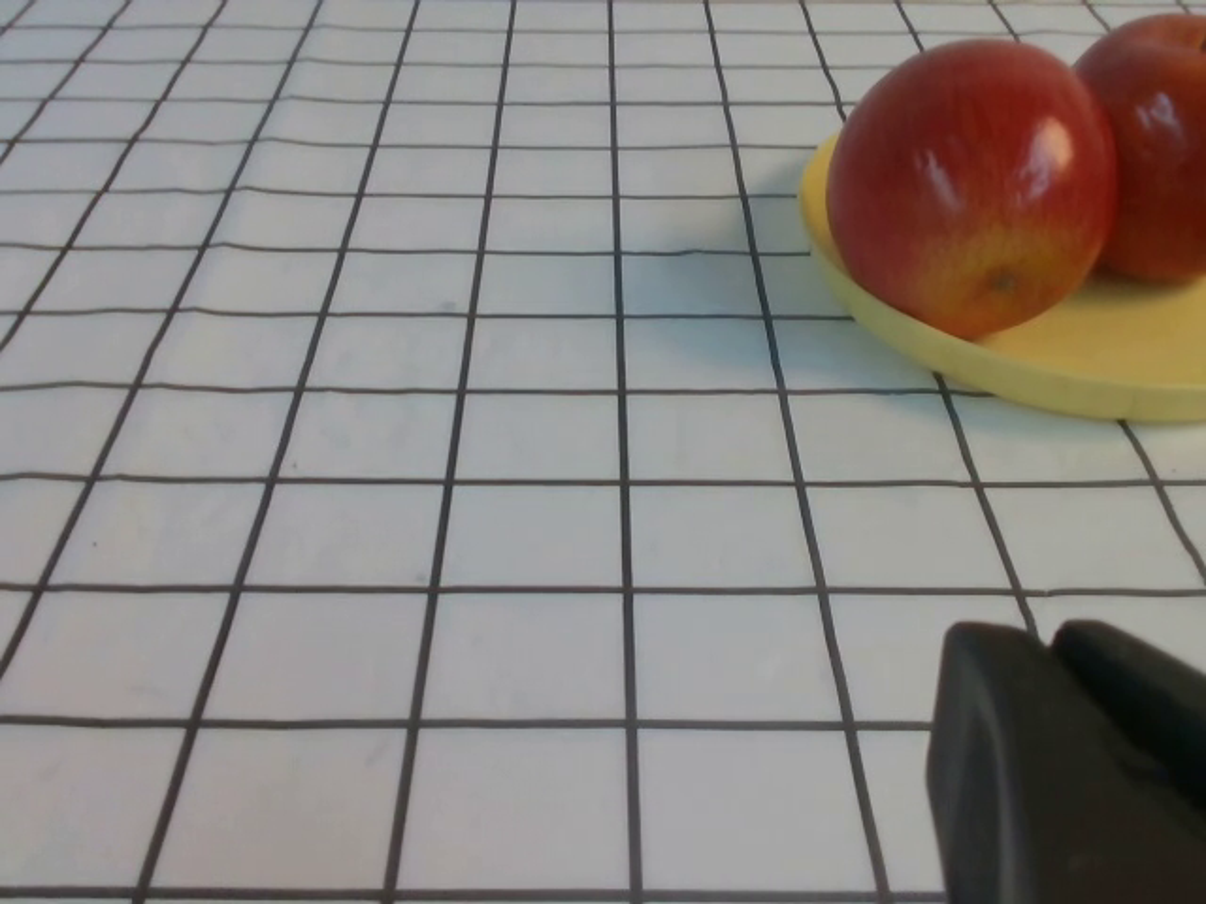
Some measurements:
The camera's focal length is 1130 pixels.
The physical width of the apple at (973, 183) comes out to eight centimetres.
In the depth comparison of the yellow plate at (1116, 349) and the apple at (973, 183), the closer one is the apple.
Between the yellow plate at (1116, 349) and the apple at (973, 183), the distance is eight centimetres.
